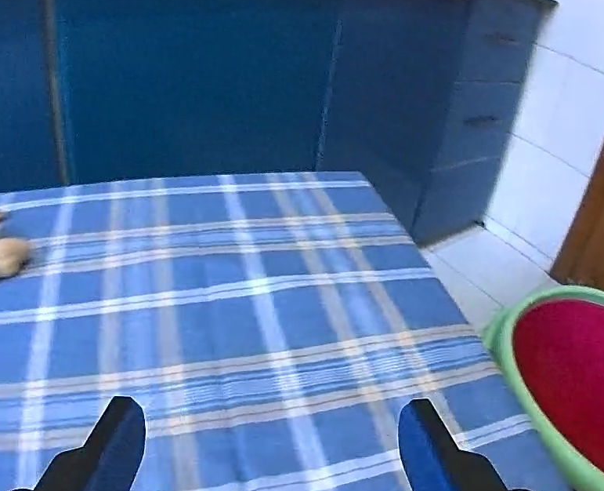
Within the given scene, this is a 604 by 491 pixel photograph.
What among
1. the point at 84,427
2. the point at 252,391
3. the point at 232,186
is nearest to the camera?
the point at 84,427

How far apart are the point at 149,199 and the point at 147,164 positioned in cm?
29.8

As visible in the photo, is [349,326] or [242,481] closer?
[242,481]

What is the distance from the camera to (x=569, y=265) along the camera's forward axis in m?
1.32

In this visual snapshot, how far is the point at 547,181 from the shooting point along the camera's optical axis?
4.329 feet

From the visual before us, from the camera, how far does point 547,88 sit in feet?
4.01

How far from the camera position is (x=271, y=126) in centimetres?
81.5

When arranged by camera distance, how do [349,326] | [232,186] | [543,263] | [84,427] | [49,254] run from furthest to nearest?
1. [543,263]
2. [232,186]
3. [49,254]
4. [349,326]
5. [84,427]

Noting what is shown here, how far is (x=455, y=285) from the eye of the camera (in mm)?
1285

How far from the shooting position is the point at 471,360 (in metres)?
0.31

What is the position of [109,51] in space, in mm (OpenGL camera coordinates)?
(-253, 263, -573)

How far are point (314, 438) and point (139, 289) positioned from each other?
0.17m

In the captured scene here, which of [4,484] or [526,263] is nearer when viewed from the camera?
[4,484]

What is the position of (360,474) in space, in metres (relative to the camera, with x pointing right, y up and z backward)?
(0.032, -0.120, -0.234)

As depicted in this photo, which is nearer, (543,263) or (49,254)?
(49,254)

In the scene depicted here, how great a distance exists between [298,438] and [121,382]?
109 mm

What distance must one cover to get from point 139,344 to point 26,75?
438mm

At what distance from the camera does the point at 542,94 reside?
4.084ft

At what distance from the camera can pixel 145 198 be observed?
1.416 ft

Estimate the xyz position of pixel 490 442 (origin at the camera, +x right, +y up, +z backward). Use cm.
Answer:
(11.5, -11.6, -25.8)

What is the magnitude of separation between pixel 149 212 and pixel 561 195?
1.27 meters

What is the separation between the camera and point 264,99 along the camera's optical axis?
776 mm

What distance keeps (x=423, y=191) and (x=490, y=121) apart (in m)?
0.30
